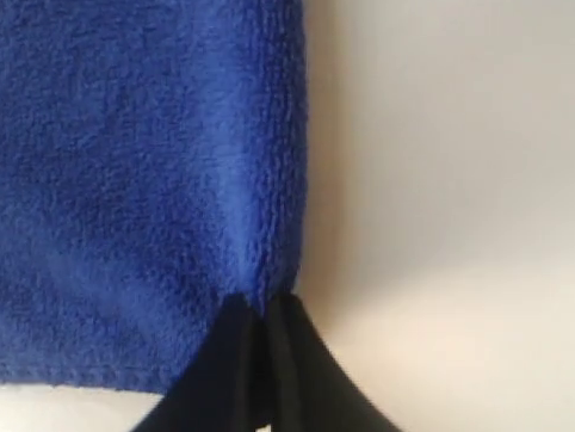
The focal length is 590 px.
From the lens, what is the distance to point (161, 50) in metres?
0.120

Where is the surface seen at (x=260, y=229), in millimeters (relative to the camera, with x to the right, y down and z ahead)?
(-6, 3, 121)

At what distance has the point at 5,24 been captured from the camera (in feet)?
0.391

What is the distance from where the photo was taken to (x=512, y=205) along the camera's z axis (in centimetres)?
12.4

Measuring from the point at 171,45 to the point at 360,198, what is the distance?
0.168 ft

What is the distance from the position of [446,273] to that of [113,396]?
81 mm

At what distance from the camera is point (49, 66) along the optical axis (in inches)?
4.78

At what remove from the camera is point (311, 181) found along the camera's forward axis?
4.92 inches

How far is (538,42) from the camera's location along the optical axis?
0.381 feet

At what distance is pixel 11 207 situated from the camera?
12.9 cm

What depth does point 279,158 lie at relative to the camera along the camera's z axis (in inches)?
4.67

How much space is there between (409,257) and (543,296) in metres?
0.029

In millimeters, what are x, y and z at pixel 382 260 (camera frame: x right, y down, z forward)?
(20, 10, 128)

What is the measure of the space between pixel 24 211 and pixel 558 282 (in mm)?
116

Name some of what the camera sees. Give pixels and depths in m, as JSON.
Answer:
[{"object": "towel", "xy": [75, 136], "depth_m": 0.125}]
